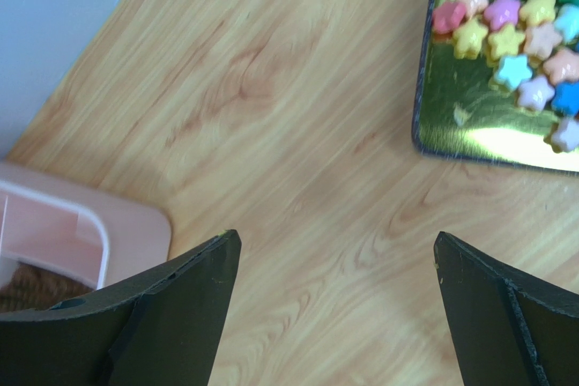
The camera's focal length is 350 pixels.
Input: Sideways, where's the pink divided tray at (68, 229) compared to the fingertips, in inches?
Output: Left 10.4 in.
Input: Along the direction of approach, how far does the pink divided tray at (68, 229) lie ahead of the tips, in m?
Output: 0.106 m.
